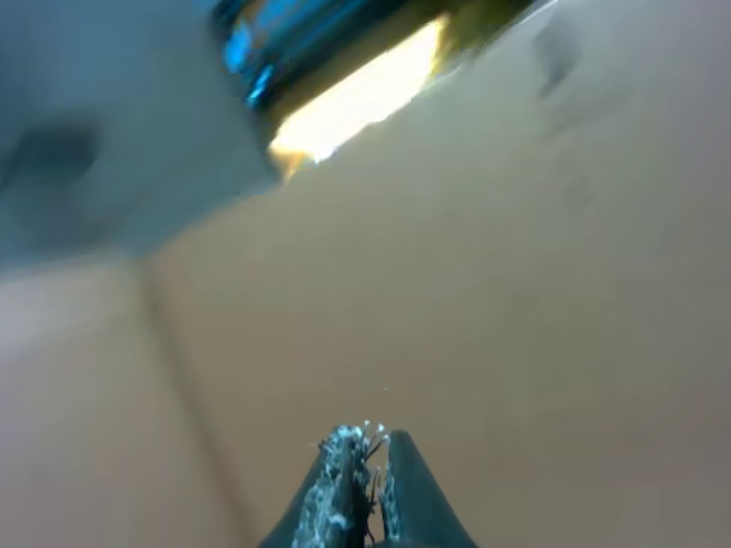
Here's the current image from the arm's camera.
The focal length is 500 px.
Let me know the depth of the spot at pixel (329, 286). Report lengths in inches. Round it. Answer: about 34 in
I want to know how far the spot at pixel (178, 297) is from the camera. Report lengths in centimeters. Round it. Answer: about 109 cm
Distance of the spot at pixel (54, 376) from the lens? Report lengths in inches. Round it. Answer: about 37 in
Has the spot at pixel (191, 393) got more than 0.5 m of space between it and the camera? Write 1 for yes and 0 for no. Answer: 1
